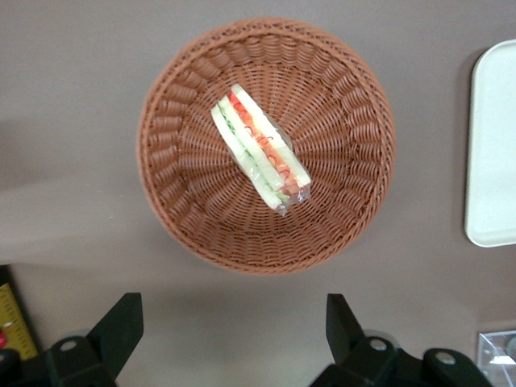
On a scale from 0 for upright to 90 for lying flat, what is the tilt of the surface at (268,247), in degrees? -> 31°.
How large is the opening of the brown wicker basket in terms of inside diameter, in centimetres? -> 27.3cm.
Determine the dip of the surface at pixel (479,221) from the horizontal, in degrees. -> 2°.
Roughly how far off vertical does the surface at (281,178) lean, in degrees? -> 52°.
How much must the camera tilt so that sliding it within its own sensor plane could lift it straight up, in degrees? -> 74°.
